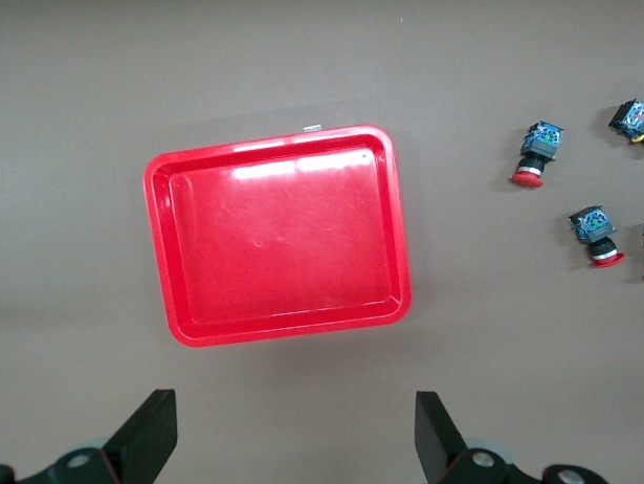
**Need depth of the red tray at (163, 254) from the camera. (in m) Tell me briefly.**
It's about 0.542 m away.

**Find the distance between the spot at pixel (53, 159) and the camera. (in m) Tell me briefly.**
I'd estimate 0.564 m.

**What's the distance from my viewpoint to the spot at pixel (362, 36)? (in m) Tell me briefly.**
It's roughly 0.537 m from the lens.

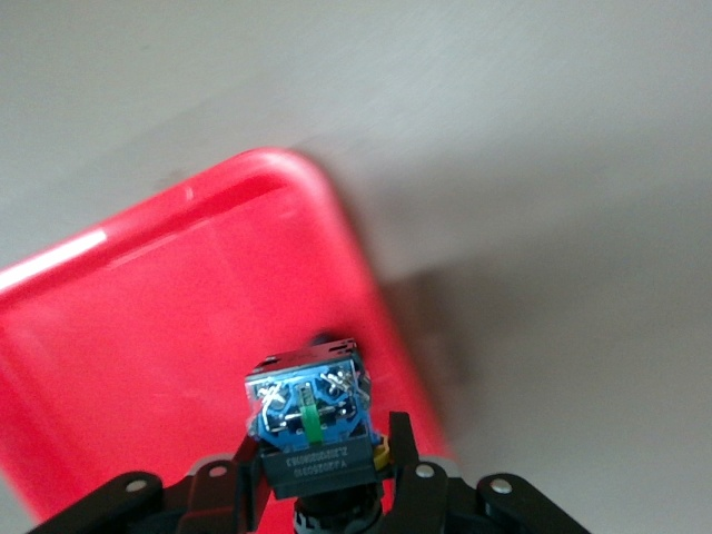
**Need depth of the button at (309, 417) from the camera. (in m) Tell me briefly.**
It's about 0.125 m away.

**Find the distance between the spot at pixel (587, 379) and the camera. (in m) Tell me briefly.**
I'd estimate 0.269 m.

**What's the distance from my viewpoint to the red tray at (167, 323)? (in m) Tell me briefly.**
It's roughly 0.301 m from the lens.

